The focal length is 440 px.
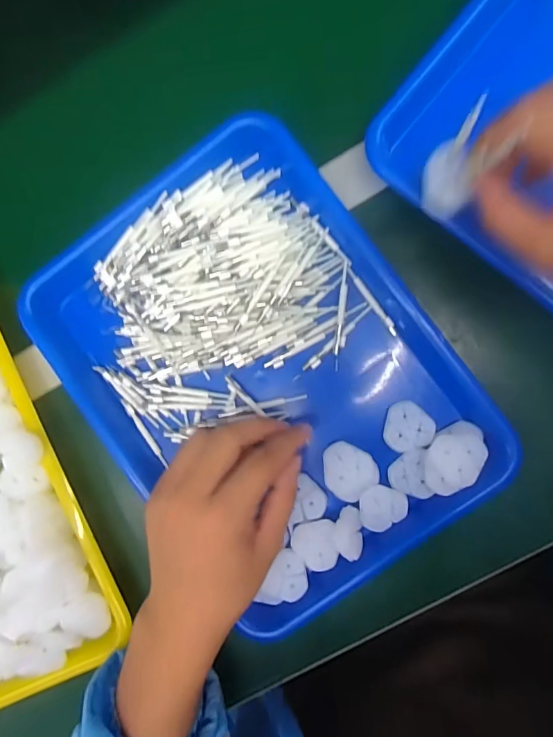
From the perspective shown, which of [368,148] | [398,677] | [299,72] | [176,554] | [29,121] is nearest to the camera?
[176,554]

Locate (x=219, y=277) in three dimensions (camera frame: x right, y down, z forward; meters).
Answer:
(-0.040, -0.064, 0.313)

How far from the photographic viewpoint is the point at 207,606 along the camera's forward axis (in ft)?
0.891

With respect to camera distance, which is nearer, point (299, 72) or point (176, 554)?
point (176, 554)

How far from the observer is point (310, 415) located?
348 millimetres

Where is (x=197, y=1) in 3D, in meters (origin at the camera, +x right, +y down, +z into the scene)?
(-0.110, -0.513, 0.619)

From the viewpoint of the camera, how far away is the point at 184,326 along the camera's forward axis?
0.340 meters

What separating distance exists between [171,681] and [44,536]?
5.78 inches

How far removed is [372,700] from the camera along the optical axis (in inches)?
13.88

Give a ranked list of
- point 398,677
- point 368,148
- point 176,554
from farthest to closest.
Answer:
point 398,677 → point 368,148 → point 176,554

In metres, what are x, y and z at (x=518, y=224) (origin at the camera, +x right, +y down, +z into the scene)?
(0.134, -0.080, 0.246)

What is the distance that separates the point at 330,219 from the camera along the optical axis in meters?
0.333

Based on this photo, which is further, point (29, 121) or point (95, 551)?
point (29, 121)

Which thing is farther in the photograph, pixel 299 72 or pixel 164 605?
pixel 299 72

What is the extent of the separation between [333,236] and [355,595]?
30.3cm

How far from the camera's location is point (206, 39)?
2.113ft

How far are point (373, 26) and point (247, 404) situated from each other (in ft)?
2.157

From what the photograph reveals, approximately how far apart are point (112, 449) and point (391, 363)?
8.73 inches

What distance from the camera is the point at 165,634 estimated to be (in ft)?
0.909

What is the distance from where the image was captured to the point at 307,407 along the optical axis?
34.7 centimetres

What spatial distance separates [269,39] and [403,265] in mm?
478

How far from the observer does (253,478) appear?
0.911 ft

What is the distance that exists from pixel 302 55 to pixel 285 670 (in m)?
0.802
